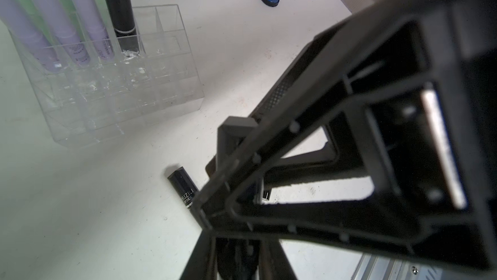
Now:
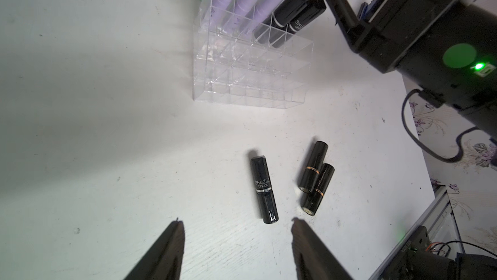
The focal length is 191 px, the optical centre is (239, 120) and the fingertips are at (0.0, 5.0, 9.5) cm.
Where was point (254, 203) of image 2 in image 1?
[191, 219]
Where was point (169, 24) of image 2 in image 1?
[23, 85]
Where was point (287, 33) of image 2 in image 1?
[138, 33]
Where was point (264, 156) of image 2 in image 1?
[182, 167]
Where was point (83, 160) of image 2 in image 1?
out of view
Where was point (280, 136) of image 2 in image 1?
[202, 135]
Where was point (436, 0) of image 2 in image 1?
out of view
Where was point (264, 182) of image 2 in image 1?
[187, 195]
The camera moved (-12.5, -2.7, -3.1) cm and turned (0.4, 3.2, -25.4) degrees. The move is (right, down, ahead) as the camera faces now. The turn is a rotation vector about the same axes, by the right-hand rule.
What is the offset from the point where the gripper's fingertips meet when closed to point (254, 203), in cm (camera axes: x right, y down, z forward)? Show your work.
Match in image 1: (191, 219)
Lens distortion: small
Corrected for the turn = (191, 219) rotated by (-0.4, -3.2, 25.4) degrees = (140, 190)
Shift in x = 140 - 254 = -114 px
Pixels from centre = 140 - 239 = -99 px
Depth = (focal length * move right - pixels from centre * move ahead) / shift = (191 * (-12.5) - (-99) * (-3.1)) / (-114) = (-2387.5 - 306.9) / (-114) = -2694.4 / (-114) = 23.6 cm
Right of the camera ≈ 1.9 cm
Down from the camera ≈ 9.5 cm
Offset = (right, down, depth) - fingertips = (1.9, 9.5, 23.6) - (0.0, 5.0, 9.5) = (1.9, 4.5, 14.1) cm
Would the fingertips close on that exact spot? no
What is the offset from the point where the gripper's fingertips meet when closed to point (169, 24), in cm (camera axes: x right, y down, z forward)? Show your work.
Match in image 1: (23, 85)
Lens distortion: small
Corrected for the turn = (23, 85) rotated by (-0.4, -3.2, 25.4) degrees = (37, -13)
Shift in x = 37 - 169 = -132 px
Pixels from centre = 37 - 239 = -202 px
Depth = (focal length * move right - pixels from centre * move ahead) / shift = (191 * (-12.5) - (-202) * (-3.1)) / (-132) = (-2387.5 - 626.2) / (-132) = -3013.7 / (-132) = 22.8 cm
Right of the camera ≈ -8.4 cm
Down from the camera ≈ -10.9 cm
Offset = (right, down, depth) - fingertips = (-8.4, -10.9, 22.8) - (0.0, 5.0, 9.5) = (-8.4, -15.9, 13.3) cm
Would the fingertips close on that exact spot? no
